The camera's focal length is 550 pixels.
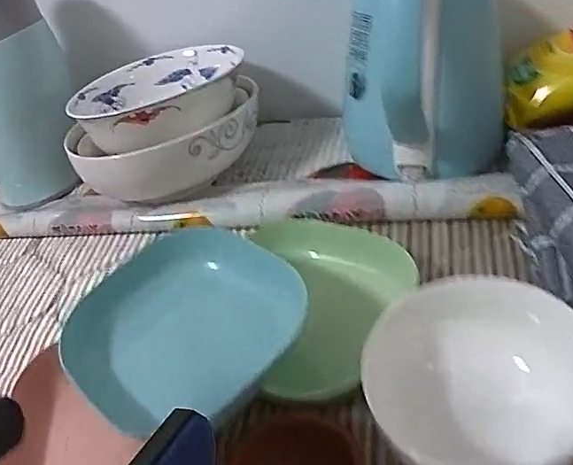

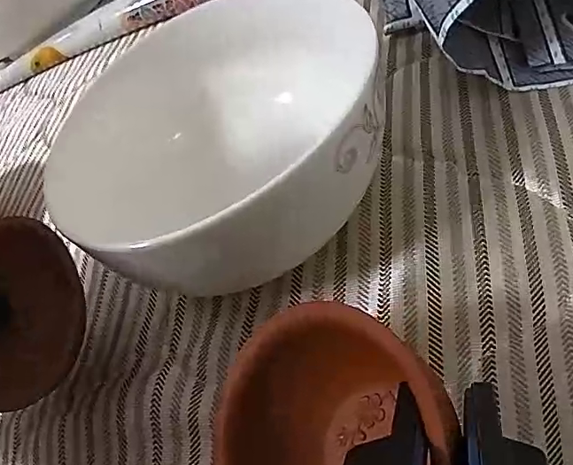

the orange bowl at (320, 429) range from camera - 5 inches
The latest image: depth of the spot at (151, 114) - 8 inches
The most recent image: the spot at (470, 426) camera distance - 4 inches
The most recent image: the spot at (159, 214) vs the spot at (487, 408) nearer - the spot at (487, 408)
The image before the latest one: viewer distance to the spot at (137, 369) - 13 inches
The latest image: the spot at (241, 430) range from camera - 5 inches
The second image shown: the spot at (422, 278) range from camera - 7 inches
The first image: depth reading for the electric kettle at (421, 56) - 13 inches
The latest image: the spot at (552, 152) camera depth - 7 inches
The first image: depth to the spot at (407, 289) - 14 inches
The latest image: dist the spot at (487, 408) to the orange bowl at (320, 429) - 2 inches
